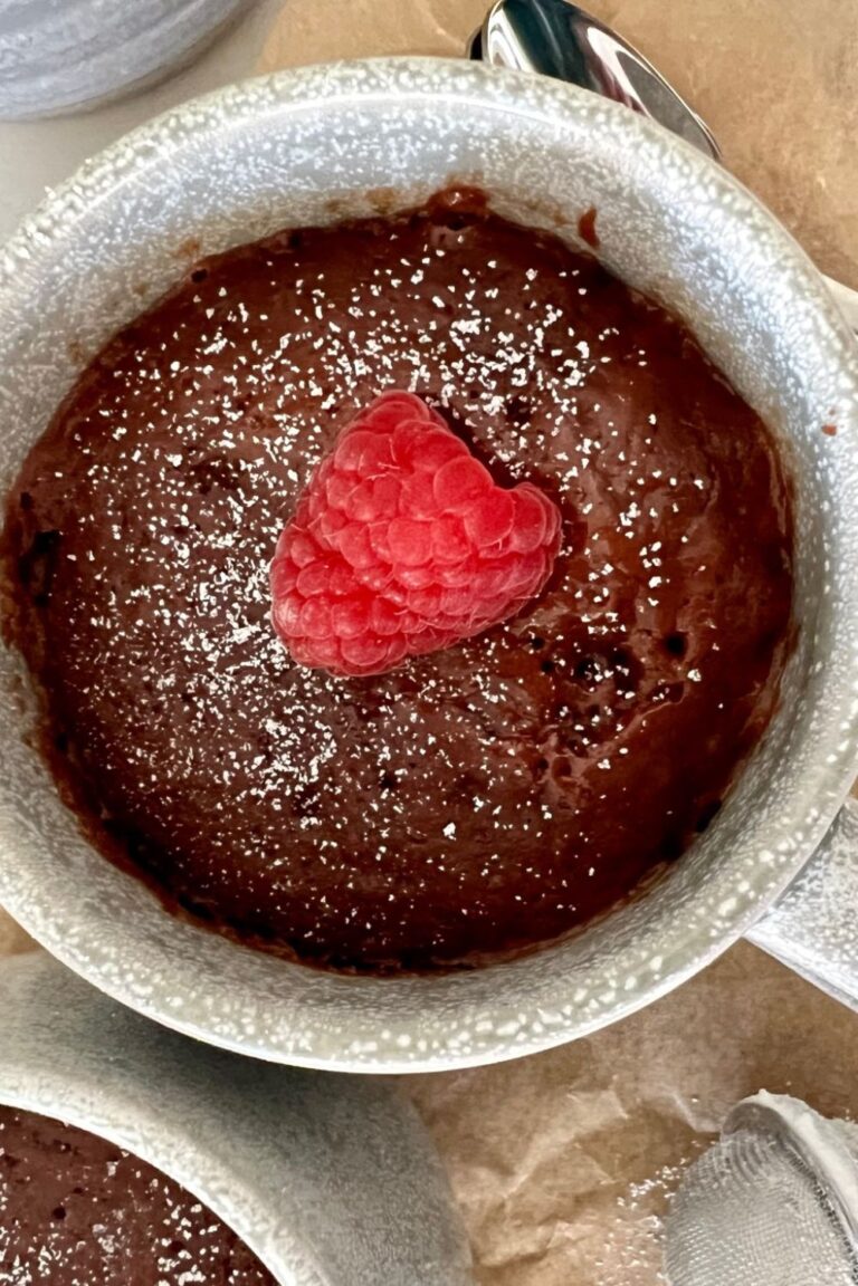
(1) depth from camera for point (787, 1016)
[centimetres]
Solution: 19.9 cm
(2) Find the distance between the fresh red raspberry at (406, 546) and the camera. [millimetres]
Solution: 148 mm
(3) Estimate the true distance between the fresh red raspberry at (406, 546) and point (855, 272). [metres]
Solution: 0.071 m
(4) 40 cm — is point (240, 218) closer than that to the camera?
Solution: yes
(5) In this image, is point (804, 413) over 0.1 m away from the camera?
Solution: yes
